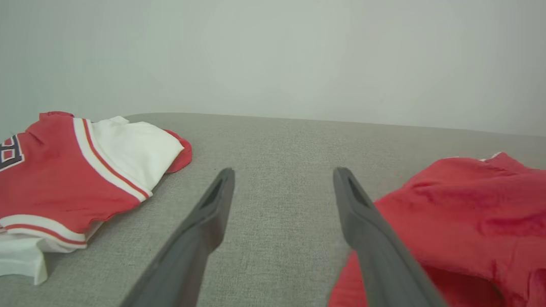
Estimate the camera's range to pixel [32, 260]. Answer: Approximately 18.6 centimeters.
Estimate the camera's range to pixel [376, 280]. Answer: Approximately 6.6 centimeters.
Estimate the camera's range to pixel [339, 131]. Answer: Approximately 42.9 centimeters.
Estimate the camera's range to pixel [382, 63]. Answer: Approximately 59.4 centimeters.
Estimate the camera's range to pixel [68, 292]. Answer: Approximately 18.3 centimeters.
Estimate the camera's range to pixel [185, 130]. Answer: Approximately 42.2 centimeters.
